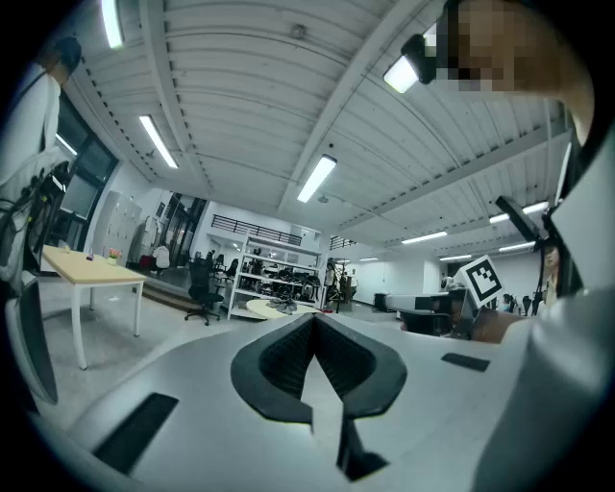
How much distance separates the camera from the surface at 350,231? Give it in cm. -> 451.6cm
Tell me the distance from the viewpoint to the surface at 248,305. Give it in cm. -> 154.9cm
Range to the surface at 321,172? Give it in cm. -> 177.0cm
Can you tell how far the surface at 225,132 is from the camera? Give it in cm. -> 157.3cm
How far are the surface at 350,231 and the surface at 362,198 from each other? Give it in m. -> 1.854m
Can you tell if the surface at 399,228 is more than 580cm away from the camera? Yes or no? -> no
